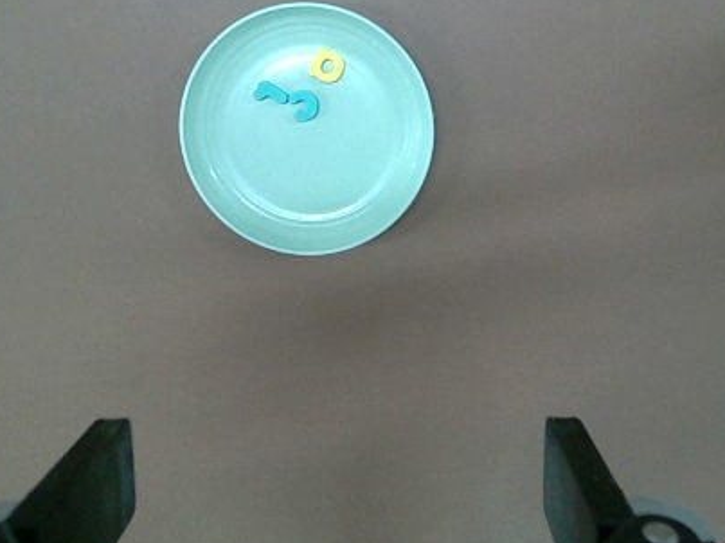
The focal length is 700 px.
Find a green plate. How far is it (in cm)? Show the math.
Position in the image: (236, 180)
Opposite edges: (179, 128), (434, 128)
Span in the image = 434 - 179 = 255 px
Actual span: about 19.9 cm
Distance from the camera = focal length * actual span / span in the image = 700 * 19.9 / 255 = 54.6 cm
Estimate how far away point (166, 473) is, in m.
0.621
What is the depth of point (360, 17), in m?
0.526
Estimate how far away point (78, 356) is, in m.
0.602
